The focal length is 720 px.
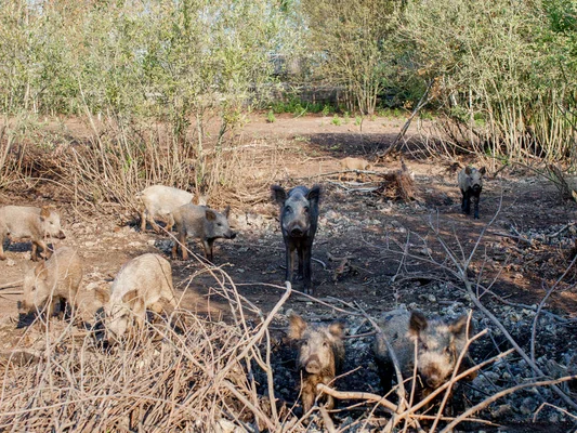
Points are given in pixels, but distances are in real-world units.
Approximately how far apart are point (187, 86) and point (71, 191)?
8.61 feet

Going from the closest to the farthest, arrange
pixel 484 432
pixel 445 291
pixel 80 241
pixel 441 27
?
pixel 484 432 < pixel 445 291 < pixel 80 241 < pixel 441 27

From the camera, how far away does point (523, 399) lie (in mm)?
5250

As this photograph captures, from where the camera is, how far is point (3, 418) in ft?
12.7

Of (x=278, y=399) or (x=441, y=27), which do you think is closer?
(x=278, y=399)

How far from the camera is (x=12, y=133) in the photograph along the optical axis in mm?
12120

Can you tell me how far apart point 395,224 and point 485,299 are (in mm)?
3584

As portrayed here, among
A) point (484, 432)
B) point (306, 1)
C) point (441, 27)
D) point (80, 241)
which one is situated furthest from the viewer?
point (306, 1)

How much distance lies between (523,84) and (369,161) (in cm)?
371

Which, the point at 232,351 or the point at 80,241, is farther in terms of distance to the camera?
the point at 80,241

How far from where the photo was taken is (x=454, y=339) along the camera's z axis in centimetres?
495

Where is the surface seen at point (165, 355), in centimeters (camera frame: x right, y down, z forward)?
(-77, 87, 452)

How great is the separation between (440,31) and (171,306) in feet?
34.6

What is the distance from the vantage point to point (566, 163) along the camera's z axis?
13685 mm

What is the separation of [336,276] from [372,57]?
19014 mm

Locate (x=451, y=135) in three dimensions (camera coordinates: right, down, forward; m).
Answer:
(3.77, -1.86, 16.73)

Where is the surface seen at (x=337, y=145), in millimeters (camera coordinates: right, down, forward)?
(1255, -1828, 18640)

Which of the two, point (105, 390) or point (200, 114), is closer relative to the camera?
point (105, 390)

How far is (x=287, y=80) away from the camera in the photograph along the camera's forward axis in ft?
88.3

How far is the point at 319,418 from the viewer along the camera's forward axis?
4.99 m

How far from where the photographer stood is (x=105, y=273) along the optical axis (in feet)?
28.7

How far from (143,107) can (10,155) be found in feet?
9.98

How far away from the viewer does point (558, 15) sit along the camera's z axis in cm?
735
